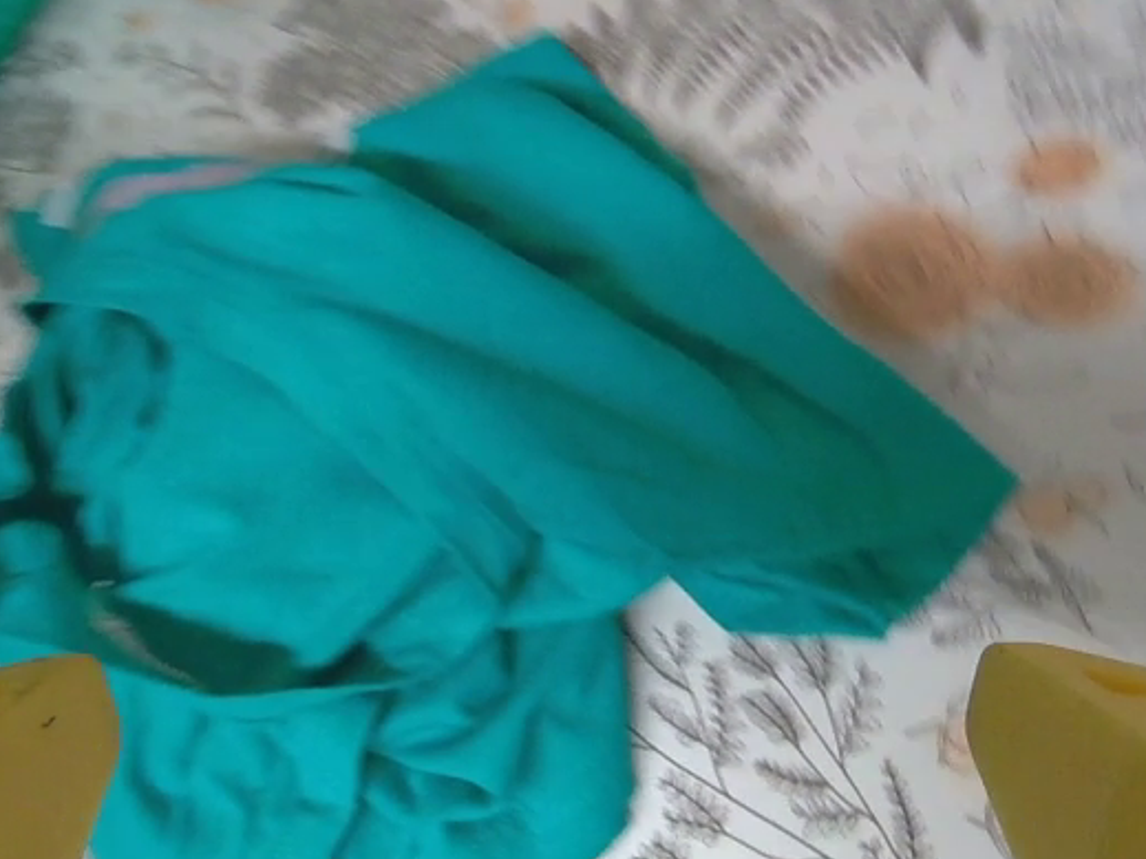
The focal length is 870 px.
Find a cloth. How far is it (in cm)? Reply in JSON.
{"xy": [365, 422], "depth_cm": 24.0}
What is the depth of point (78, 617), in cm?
23.5
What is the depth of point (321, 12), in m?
0.40
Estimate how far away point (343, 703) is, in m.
0.24
